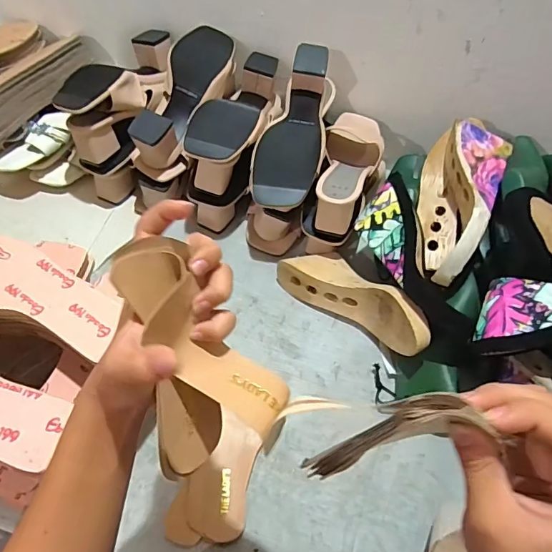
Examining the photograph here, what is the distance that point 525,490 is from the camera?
0.234m

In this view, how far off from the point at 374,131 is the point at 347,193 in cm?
18.4

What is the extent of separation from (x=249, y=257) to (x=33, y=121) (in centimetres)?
41.1

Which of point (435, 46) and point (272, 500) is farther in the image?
point (435, 46)

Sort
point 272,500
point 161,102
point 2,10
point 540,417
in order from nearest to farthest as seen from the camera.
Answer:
point 540,417
point 272,500
point 161,102
point 2,10

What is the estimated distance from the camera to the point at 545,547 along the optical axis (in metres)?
0.199

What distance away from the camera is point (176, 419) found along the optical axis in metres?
0.296

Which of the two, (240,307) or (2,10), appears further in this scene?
(2,10)

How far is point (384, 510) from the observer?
50.9cm

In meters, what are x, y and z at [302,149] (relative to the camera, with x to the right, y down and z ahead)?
(0.036, -0.174, 0.622)

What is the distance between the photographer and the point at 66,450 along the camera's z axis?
0.280 metres

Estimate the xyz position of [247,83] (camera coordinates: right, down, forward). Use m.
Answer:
(-0.044, -0.298, 0.701)

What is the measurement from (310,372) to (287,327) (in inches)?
2.97

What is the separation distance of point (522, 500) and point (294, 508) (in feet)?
1.157

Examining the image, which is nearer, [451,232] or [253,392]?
[253,392]

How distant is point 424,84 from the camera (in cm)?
67.2

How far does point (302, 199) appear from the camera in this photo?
24.25 inches

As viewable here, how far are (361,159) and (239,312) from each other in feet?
0.988

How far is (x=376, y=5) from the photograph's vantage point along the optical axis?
62.2 centimetres

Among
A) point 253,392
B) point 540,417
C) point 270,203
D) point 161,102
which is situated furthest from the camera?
point 161,102

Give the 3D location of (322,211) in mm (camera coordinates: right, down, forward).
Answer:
(62, -87, 611)

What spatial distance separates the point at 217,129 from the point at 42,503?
0.482m

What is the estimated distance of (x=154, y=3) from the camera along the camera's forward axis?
0.696 metres
